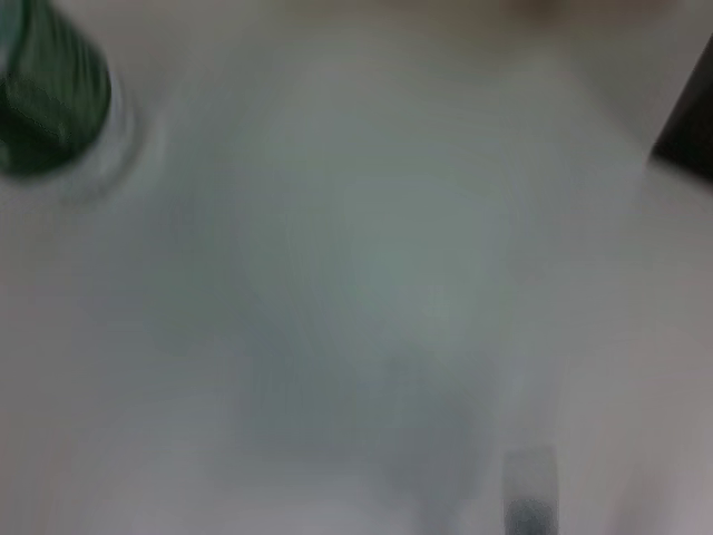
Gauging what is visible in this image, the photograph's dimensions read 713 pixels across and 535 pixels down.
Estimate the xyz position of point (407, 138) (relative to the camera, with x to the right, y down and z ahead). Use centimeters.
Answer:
(1.6, -5.0, 25.8)

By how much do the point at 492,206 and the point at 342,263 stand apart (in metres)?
0.06

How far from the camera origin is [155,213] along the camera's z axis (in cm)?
26.5

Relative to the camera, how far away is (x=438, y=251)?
0.25m

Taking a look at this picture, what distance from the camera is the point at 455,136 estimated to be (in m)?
0.26

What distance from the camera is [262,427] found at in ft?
0.81

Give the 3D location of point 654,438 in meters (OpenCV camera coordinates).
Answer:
(0.098, 0.058, 0.231)

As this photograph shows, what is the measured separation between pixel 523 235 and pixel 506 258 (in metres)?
0.01

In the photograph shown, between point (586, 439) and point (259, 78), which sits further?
point (259, 78)

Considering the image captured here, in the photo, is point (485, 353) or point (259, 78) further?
point (259, 78)

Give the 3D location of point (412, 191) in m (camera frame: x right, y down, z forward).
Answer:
(0.018, -0.030, 0.255)

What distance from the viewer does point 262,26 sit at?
0.27 metres

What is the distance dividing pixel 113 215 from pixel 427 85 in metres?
0.13

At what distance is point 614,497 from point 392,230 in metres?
0.12

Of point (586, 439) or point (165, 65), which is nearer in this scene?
point (586, 439)

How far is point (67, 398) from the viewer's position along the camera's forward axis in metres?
0.26

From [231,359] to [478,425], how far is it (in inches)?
3.68

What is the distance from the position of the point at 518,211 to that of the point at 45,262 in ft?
0.60

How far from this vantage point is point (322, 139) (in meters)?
0.26

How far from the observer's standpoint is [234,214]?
0.857ft

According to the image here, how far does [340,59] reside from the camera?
26.6 centimetres
